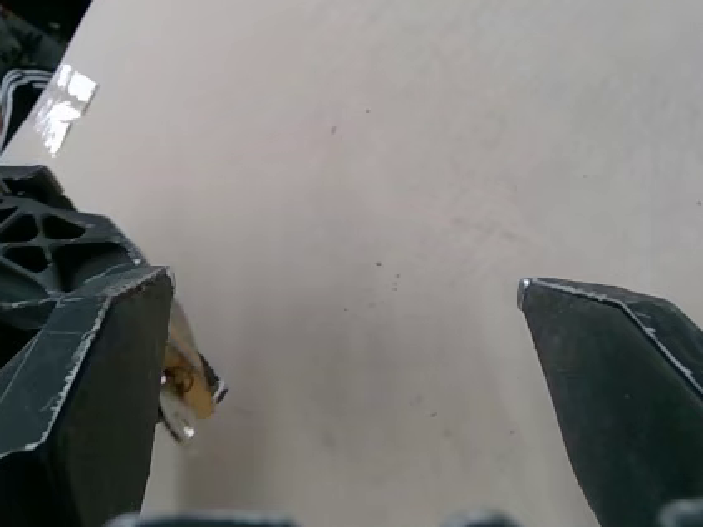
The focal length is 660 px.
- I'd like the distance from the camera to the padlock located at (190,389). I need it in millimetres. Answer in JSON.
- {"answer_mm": 131}
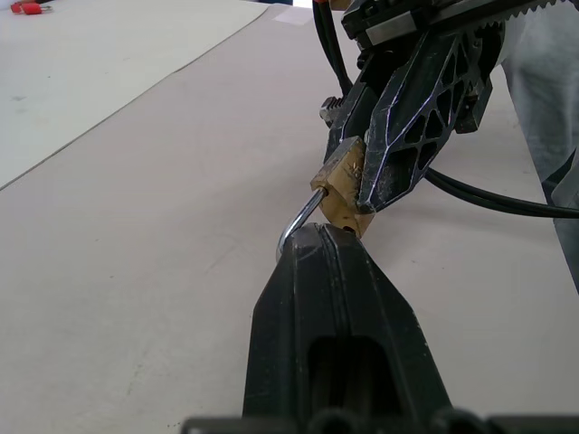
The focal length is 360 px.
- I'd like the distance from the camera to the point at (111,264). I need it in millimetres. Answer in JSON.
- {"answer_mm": 196}
